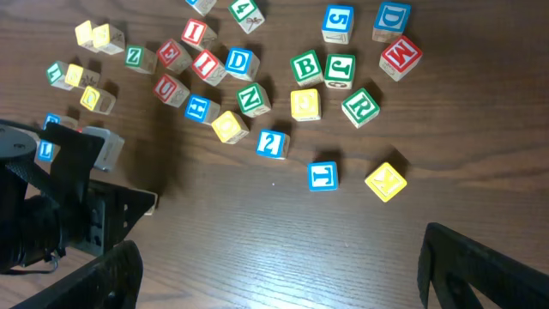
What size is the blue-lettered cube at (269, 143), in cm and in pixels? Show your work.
Real span ~ 3.5 cm
Opposite edges: (258, 141), (288, 147)
Span in the image = sqrt((288 - 258)**2 + (147 - 141)**2) = 31 px
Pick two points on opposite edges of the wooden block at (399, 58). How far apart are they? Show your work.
Real span ~ 3.2 cm
Opposite edges: (388, 47), (410, 69)
Span in the image = sqrt((410 - 388)**2 + (69 - 47)**2) = 31 px
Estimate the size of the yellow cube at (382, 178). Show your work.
Real span ~ 3.0 cm
Opposite edges: (375, 170), (396, 193)
Span in the image = sqrt((396 - 375)**2 + (193 - 170)**2) = 31 px
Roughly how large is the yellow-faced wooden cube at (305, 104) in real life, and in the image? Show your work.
Real span ~ 3.4 cm
Opposite edges: (304, 90), (307, 120)
Span in the image = sqrt((307 - 304)**2 + (120 - 90)**2) = 30 px
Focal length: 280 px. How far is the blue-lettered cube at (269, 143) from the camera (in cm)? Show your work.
Depth = focal length * real span / span in the image = 280 * 3.5 / 31 = 31.6 cm
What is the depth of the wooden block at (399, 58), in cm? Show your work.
Depth = focal length * real span / span in the image = 280 * 3.2 / 31 = 28.9 cm
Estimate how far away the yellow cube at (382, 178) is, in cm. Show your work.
Depth = focal length * real span / span in the image = 280 * 3.0 / 31 = 27.1 cm
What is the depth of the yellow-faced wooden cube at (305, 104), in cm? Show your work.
Depth = focal length * real span / span in the image = 280 * 3.4 / 30 = 31.7 cm
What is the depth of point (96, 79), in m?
0.438
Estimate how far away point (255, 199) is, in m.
0.355
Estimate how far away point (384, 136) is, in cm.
31.5
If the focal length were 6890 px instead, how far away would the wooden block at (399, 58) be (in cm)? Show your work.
Depth = focal length * real span / span in the image = 6890 * 3.2 / 31 = 711.2 cm
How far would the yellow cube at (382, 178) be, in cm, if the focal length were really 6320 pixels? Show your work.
Depth = focal length * real span / span in the image = 6320 * 3.0 / 31 = 611.6 cm
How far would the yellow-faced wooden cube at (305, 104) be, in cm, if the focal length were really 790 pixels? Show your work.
Depth = focal length * real span / span in the image = 790 * 3.4 / 30 = 89.5 cm
